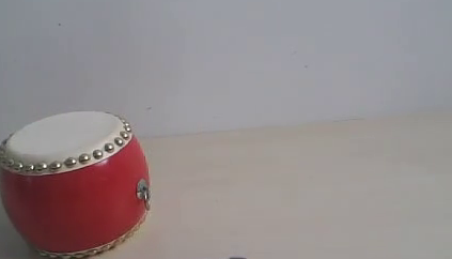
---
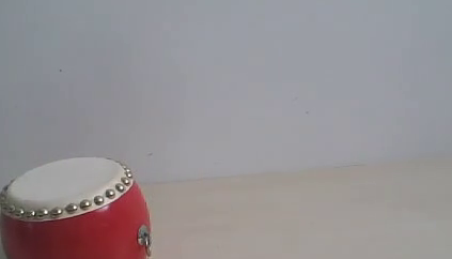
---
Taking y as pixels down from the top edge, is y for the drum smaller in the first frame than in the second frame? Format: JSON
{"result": "yes"}
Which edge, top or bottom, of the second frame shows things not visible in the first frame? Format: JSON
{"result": "top"}
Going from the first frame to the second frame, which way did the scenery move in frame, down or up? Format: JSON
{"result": "down"}
